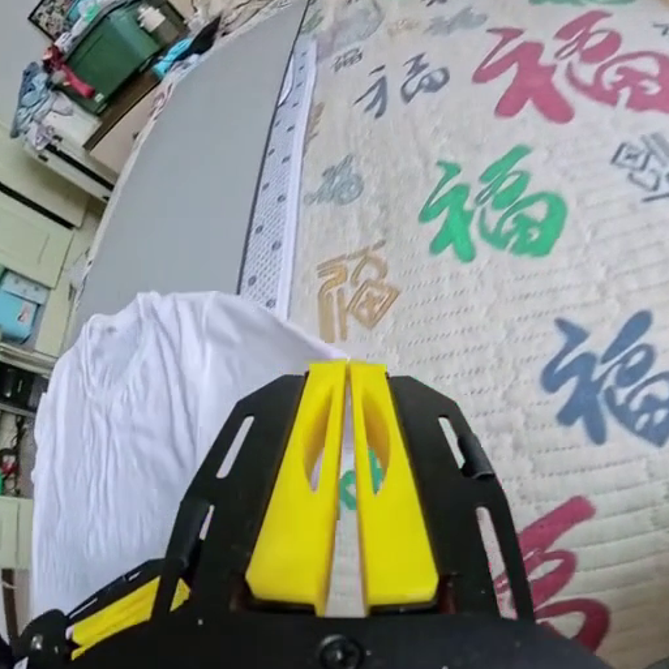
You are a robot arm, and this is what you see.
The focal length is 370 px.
- front-most of pixel x=490, y=214, pixel x=391, y=164: pixel x=490, y=214
- pixel x=381, y=172-to-pixel x=41, y=258 depth gap: 177.5 centimetres
- est. distance pixel x=317, y=232 to pixel x=41, y=258: 275.7 centimetres
- range pixel x=391, y=164 to pixel x=490, y=214: 13.8 centimetres
- Euclidean pixel x=597, y=548–pixel x=60, y=502: 73.7 centimetres
- sensor-to-pixel x=317, y=232 distance: 40.5 centimetres
- camera depth of pixel x=60, y=502: 49.4 centimetres
